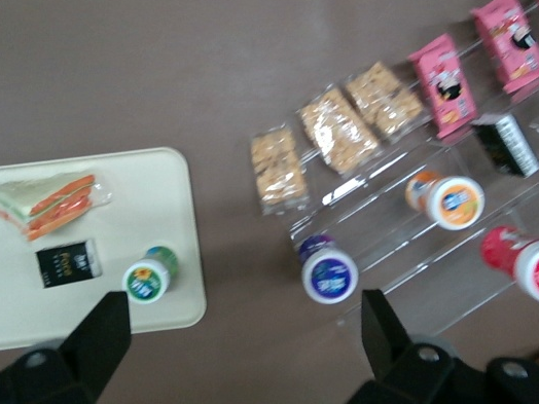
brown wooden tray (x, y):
not in view
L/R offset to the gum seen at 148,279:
left: 15 centimetres
